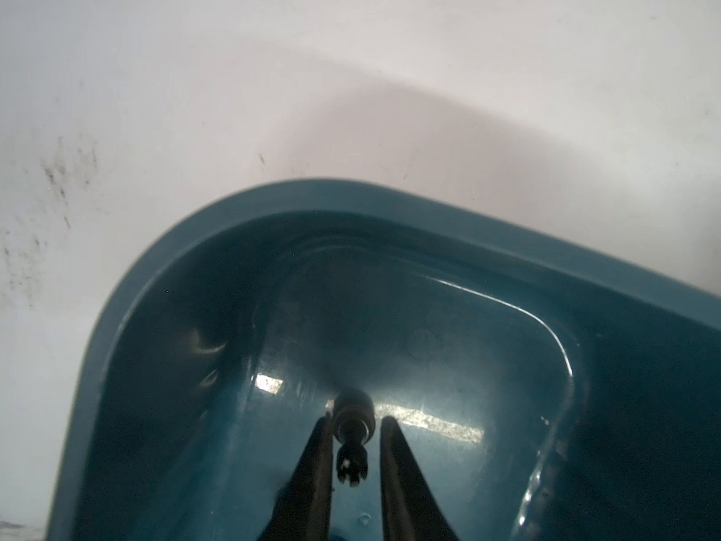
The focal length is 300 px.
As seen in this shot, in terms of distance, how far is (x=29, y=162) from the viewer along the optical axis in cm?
11.7

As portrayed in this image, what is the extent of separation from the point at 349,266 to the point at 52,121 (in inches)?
4.98

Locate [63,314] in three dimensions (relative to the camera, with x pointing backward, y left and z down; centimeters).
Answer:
(-12.5, 12.4, 1.7)

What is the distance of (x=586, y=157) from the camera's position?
118 mm

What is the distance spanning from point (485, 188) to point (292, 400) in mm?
112

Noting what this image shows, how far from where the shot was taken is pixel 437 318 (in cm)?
12.2

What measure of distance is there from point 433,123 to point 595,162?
2.56 inches

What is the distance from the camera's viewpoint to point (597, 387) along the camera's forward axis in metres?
0.118

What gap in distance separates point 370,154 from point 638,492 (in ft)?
0.462

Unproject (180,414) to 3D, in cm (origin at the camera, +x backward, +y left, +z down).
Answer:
(-9.5, 5.6, 4.2)

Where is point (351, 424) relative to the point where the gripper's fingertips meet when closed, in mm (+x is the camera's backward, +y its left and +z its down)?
(-22, 2, 6)

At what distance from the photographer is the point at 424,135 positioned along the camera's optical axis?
11.6 cm

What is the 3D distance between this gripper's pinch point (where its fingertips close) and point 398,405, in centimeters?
3.9

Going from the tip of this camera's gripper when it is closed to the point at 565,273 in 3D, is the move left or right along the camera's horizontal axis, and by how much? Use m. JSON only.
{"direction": "right", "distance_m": 0.041}

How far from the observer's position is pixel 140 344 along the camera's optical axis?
0.213ft

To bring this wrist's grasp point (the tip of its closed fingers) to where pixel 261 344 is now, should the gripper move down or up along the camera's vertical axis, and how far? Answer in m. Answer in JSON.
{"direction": "up", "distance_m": 0.021}

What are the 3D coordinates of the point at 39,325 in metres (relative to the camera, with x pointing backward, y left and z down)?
(-0.126, 0.134, 0.021)

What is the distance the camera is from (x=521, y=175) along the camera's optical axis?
119mm

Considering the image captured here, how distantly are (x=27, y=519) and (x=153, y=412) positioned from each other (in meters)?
0.134

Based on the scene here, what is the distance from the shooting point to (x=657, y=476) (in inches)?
3.82

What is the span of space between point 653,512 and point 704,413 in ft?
0.122

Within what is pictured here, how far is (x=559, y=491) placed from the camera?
0.417ft
